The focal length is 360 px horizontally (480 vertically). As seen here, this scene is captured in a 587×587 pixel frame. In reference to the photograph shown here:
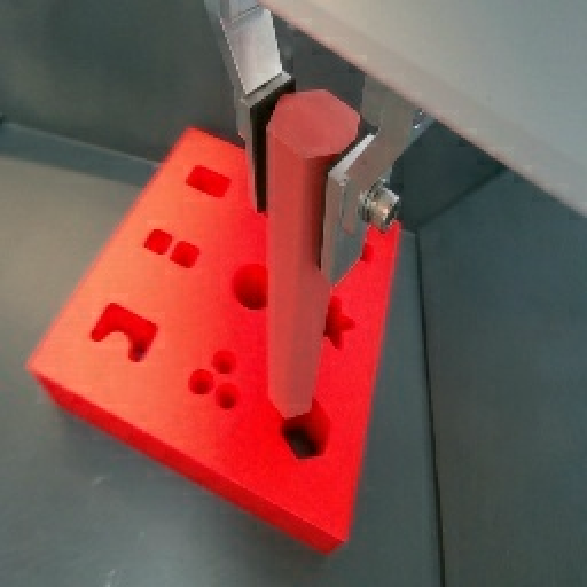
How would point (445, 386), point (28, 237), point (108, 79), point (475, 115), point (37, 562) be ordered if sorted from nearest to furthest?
point (475, 115) < point (37, 562) < point (445, 386) < point (28, 237) < point (108, 79)

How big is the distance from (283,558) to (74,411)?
0.584 ft

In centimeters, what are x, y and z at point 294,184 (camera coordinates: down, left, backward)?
(-2.9, -0.3, -12.7)

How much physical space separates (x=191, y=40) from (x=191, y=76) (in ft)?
0.09

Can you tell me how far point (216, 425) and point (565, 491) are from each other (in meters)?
0.23

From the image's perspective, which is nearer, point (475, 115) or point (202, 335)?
point (475, 115)

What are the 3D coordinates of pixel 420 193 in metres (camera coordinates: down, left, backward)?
(-0.084, -0.150, -0.400)

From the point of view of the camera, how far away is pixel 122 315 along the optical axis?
0.902ft

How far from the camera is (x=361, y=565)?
0.26m

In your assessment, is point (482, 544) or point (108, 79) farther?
point (108, 79)

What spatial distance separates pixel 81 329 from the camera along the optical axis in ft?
0.85

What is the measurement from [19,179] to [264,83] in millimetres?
365

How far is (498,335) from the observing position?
1.000 feet

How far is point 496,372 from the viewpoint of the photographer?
294mm

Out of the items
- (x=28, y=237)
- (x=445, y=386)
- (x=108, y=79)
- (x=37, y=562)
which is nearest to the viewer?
(x=37, y=562)

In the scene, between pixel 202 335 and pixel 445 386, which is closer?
pixel 202 335

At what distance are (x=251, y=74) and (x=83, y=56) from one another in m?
0.33

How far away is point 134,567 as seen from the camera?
0.24m

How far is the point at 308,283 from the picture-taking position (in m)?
0.16

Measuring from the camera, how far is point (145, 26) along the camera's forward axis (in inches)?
13.74

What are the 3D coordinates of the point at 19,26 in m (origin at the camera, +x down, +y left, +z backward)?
(-0.204, 0.272, -0.362)

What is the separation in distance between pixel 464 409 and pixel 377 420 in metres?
0.07

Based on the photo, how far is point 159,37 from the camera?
353mm
